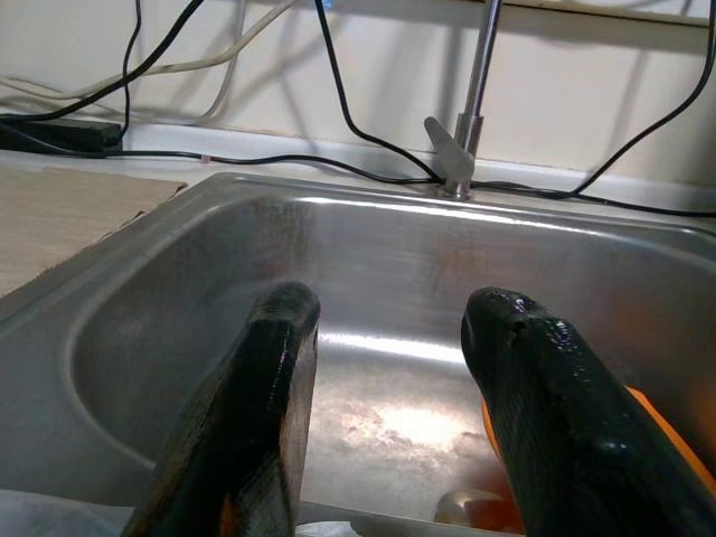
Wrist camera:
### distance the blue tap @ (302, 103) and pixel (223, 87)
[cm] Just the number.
no blue tap in view

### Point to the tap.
(470, 106)

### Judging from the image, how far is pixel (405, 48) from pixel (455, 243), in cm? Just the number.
22.7

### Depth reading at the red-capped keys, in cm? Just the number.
can't see any red-capped keys

